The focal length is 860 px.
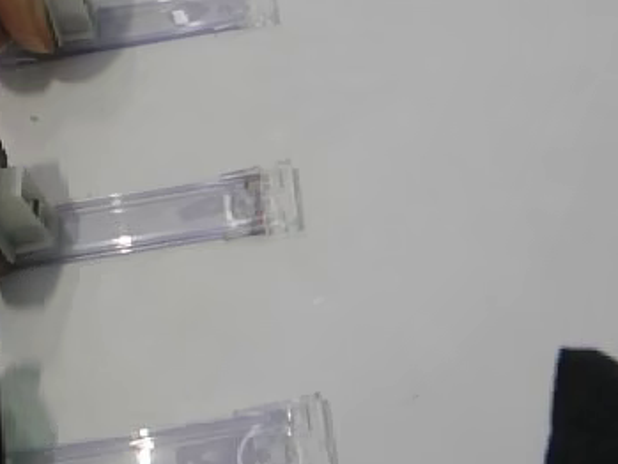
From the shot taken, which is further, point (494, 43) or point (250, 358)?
point (494, 43)

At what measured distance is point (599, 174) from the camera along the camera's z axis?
38.8 centimetres

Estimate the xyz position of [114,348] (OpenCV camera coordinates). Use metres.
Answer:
(-0.079, 0.047, 0.347)

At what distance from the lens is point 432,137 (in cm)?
40.8

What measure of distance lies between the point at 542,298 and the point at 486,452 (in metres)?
0.072

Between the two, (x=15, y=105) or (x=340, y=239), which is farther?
(x=15, y=105)

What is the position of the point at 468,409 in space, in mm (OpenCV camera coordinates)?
(58, 65, 321)

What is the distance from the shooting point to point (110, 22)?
1.579 ft

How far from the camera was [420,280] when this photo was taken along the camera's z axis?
35.8 centimetres

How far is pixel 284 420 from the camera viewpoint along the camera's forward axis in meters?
0.323

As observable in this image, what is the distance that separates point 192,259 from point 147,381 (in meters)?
0.060

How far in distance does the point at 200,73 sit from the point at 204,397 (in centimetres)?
18.8

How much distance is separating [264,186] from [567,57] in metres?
0.168

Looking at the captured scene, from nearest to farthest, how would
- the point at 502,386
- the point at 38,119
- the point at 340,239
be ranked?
the point at 502,386
the point at 340,239
the point at 38,119

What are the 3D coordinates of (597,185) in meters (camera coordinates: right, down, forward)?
(0.126, -0.021, 0.385)

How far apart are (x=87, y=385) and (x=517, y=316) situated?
6.76 inches

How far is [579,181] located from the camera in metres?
0.387

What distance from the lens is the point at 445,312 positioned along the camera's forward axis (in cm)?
34.8

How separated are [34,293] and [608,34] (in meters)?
0.306

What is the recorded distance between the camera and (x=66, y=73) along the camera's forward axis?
1.479 ft

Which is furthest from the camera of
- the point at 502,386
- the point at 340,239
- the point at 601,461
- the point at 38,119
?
the point at 38,119

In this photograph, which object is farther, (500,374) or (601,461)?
(500,374)

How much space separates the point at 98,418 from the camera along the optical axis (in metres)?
0.328
